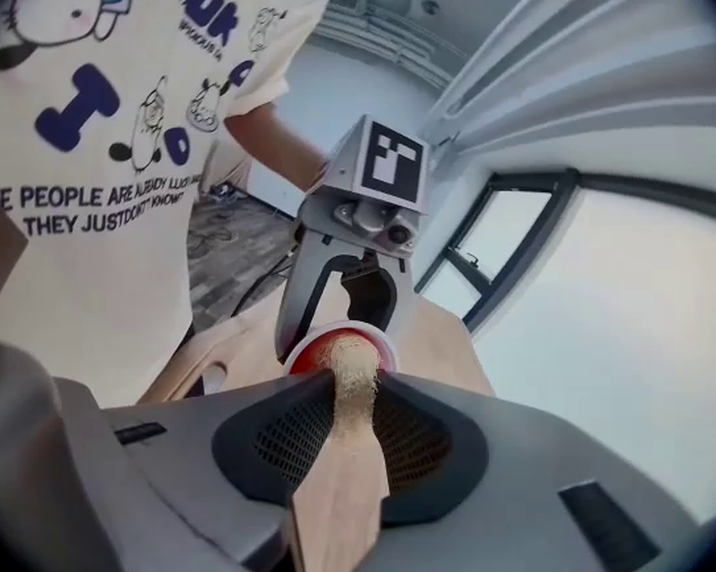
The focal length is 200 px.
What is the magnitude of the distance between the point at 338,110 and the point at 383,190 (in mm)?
2987

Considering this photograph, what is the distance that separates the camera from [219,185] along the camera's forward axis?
6.262ft

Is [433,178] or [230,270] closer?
[230,270]

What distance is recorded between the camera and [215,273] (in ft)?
3.91

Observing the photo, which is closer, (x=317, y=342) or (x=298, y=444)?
(x=298, y=444)

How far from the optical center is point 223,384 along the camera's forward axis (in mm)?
229

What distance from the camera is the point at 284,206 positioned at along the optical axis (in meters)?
2.40

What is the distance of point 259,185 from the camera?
2.29m

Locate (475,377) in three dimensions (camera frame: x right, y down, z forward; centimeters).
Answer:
(35.5, 28.4, 53.4)

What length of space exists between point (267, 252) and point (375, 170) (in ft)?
5.89

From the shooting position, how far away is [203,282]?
108.4cm

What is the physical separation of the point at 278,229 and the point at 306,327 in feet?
7.58

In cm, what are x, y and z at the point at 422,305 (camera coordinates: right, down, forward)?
(26.1, 7.9, 78.5)

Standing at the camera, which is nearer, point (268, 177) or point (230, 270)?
point (230, 270)

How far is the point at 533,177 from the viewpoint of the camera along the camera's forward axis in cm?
98.8

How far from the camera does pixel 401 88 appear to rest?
1874mm

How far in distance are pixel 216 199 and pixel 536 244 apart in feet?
9.74

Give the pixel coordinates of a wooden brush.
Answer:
[332,506]
